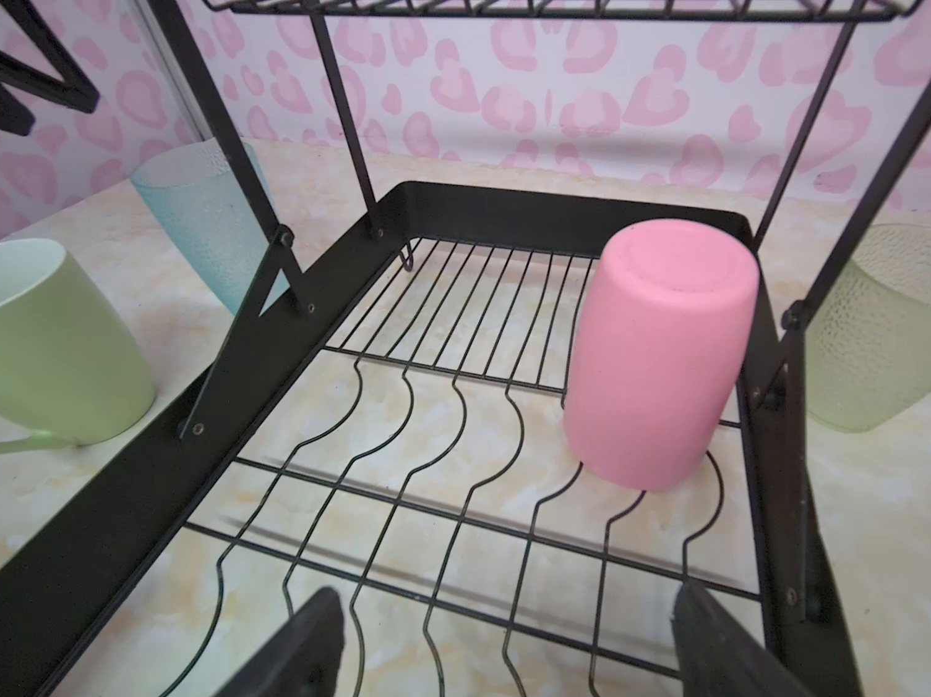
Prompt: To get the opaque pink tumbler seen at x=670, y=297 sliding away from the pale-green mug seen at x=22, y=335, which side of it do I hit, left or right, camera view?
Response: left

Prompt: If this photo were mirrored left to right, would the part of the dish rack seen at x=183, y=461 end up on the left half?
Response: no

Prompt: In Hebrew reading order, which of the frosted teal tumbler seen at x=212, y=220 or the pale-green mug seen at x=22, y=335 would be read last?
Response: the pale-green mug

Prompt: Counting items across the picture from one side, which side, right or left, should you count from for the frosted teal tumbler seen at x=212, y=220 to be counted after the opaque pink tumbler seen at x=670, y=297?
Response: right

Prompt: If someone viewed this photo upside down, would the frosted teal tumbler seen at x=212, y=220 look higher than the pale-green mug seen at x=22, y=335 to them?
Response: no

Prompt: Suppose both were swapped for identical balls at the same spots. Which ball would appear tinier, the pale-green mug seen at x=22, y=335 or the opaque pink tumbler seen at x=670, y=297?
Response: the pale-green mug

